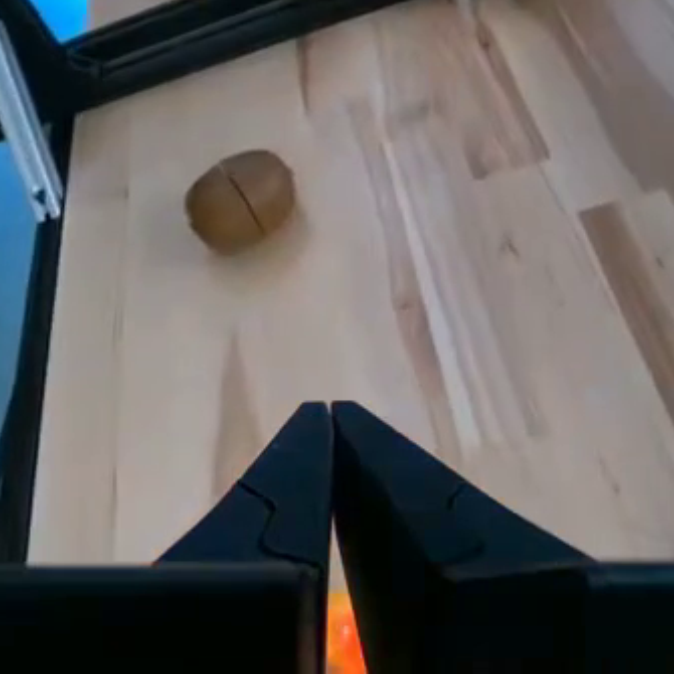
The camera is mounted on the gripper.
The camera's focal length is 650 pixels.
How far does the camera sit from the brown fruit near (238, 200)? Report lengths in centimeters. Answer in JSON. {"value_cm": 36.5}
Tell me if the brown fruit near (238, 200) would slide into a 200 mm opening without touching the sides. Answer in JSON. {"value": true}
